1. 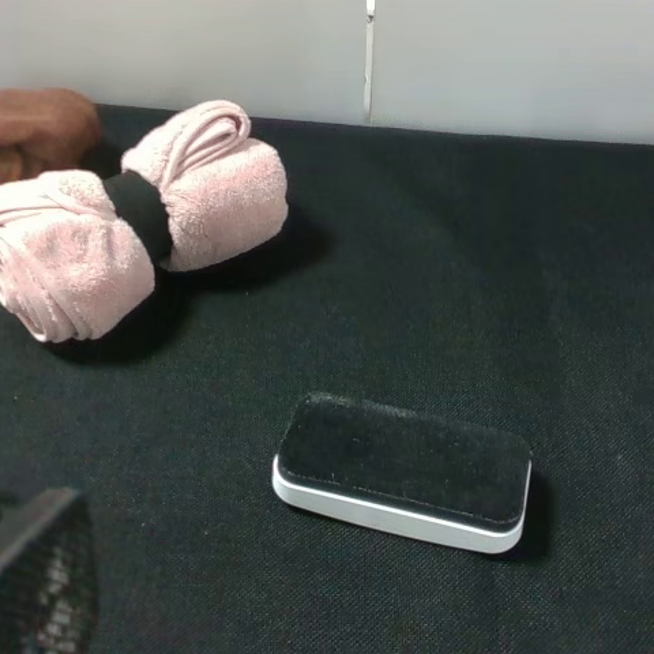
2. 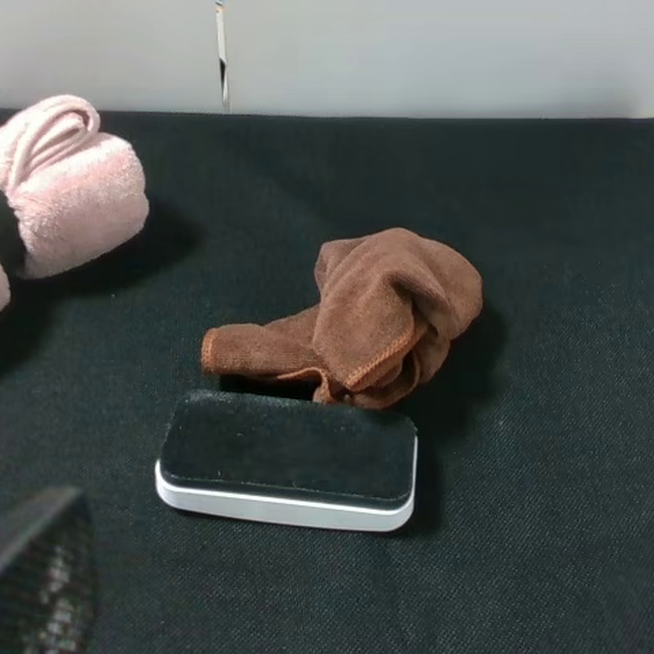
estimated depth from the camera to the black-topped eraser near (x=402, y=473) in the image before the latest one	411 millimetres
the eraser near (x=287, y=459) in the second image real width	63 millimetres
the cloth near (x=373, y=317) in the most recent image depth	414 millimetres
